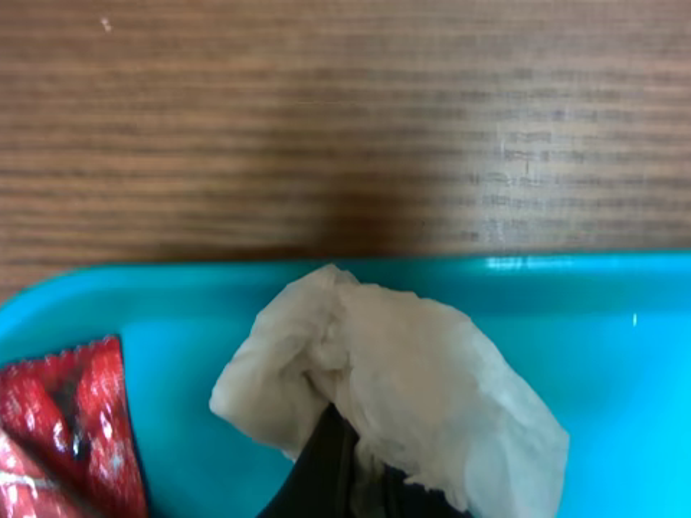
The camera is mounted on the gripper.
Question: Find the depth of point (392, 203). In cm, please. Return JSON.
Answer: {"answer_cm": 10.6}

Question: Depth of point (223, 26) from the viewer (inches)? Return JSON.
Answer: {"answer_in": 4.3}

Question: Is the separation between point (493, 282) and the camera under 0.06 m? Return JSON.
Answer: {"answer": false}

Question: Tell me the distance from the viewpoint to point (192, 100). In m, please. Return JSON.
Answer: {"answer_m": 0.110}

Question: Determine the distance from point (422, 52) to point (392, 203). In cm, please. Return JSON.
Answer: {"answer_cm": 3.4}

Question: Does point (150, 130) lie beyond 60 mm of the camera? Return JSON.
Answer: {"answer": true}

